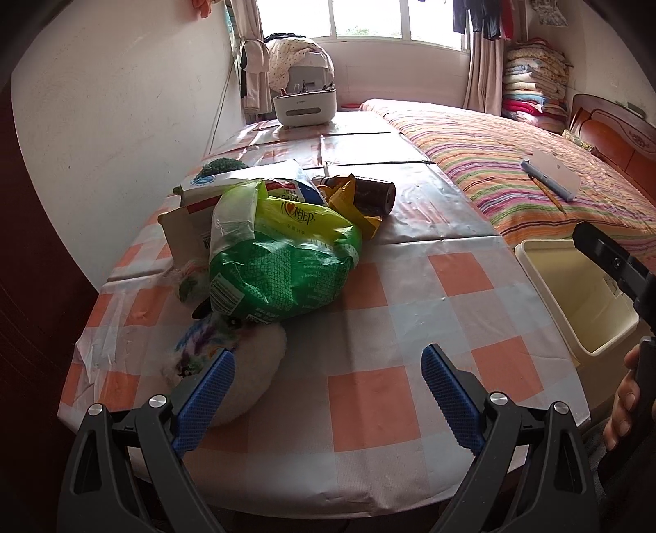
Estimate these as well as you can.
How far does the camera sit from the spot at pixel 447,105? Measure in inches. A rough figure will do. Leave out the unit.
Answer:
82
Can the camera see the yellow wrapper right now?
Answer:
Yes
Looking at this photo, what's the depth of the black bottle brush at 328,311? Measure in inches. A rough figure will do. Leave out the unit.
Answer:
Not in this picture
